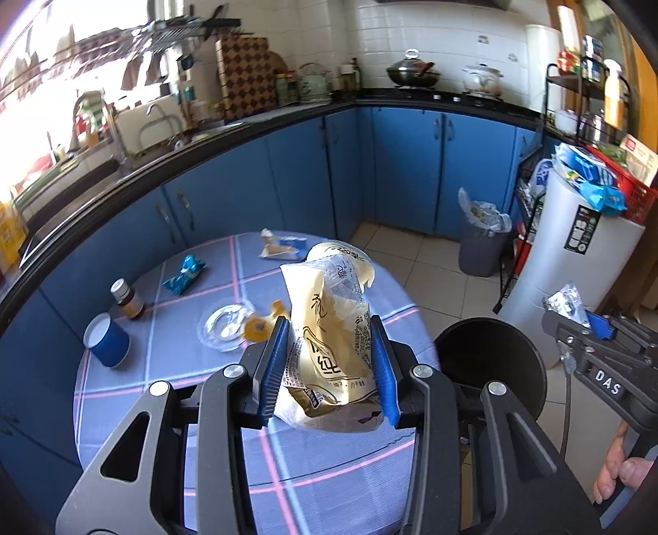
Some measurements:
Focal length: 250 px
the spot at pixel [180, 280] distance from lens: 39 centimeters
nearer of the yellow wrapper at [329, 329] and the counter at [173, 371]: the yellow wrapper
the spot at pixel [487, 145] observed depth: 95 centimeters
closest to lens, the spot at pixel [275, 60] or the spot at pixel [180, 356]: the spot at pixel [180, 356]
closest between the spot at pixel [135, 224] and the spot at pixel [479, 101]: the spot at pixel [135, 224]
